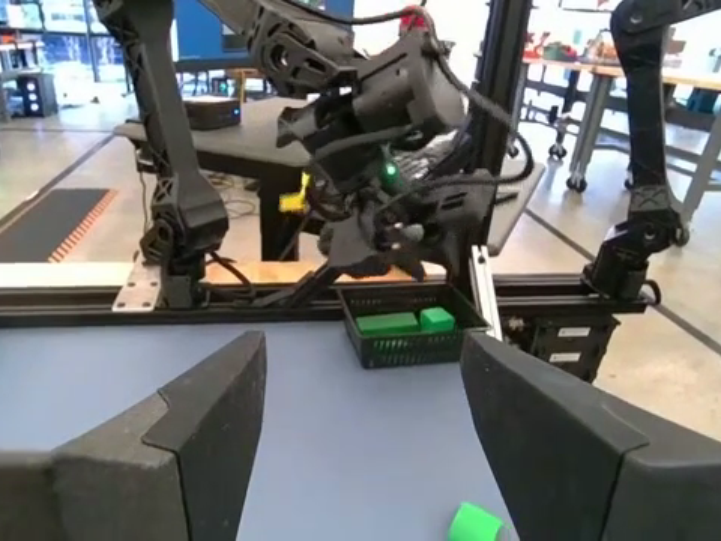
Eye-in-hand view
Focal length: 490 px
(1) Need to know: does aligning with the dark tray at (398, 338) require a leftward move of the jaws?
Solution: No.
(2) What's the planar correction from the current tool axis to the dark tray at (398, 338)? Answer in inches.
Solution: right by 2.9, down by 7.5
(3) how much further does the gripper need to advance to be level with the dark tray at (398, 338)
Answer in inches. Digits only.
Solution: 14.8
